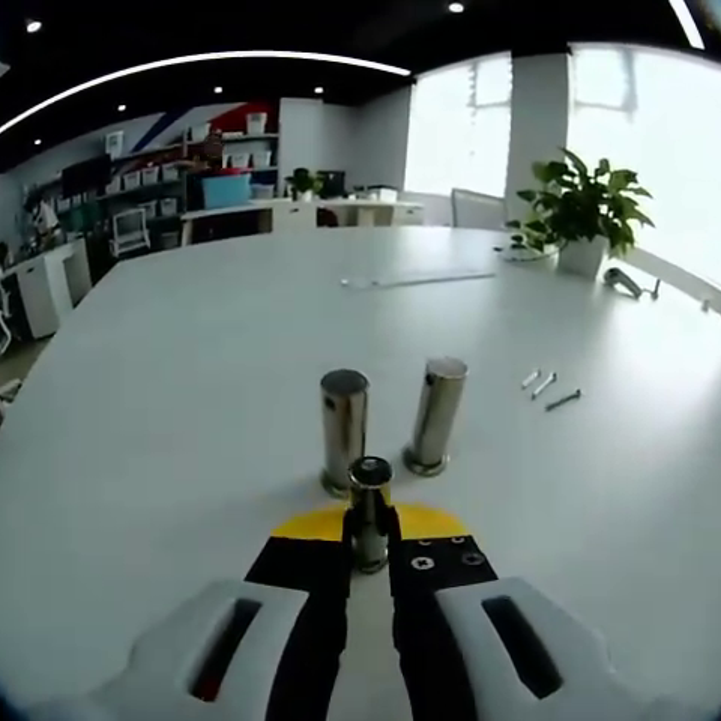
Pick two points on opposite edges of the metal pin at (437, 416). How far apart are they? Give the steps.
Physical size ≈ 1.8 cm
Edges: (418, 412), (453, 420)
Size in pixels = √((453 − 418)² + (420 − 412)²) = 36 px
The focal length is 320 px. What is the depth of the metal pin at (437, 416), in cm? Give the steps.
Distance = focal length × physical size / size in pixels = 320 × 1.8 / 36 = 16.0 cm
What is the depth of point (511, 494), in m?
0.153
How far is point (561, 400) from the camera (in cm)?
22.5
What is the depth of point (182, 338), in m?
0.288
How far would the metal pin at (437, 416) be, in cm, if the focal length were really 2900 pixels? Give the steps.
Distance = focal length × physical size / size in pixels = 2900 × 1.8 / 36 = 145.0 cm
